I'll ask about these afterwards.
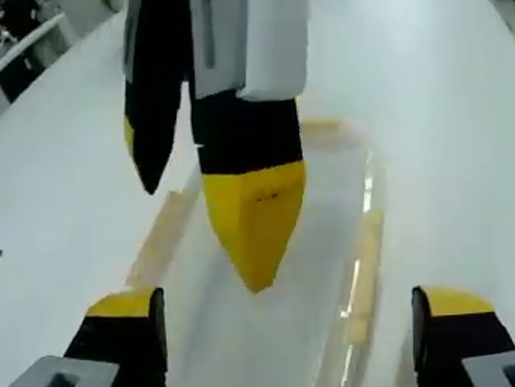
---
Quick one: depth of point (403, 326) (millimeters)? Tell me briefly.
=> Roughly 163 mm.
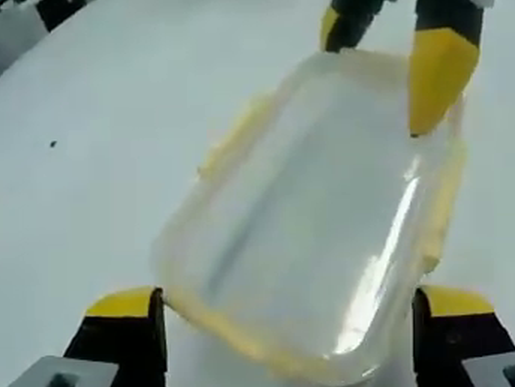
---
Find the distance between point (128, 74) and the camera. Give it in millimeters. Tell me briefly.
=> 387 mm from the camera.
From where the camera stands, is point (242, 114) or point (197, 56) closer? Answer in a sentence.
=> That would be point (242, 114).
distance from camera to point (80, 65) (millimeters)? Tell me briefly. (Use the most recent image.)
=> 461 mm, roughly.
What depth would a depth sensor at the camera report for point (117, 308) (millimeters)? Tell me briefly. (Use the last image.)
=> Approximately 95 mm.
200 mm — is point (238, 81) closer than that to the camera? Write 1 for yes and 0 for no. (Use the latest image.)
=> 0
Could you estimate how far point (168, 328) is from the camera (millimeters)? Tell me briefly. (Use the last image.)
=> Close to 186 mm.
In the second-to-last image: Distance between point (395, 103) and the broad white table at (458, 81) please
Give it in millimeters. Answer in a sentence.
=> I get 80 mm.
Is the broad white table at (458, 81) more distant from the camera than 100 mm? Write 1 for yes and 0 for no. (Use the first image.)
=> 1
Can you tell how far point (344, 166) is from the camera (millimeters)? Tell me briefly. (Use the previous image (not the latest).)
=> Close to 250 mm.
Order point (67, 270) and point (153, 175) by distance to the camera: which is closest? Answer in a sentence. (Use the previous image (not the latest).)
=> Point (153, 175) is the nearer one.
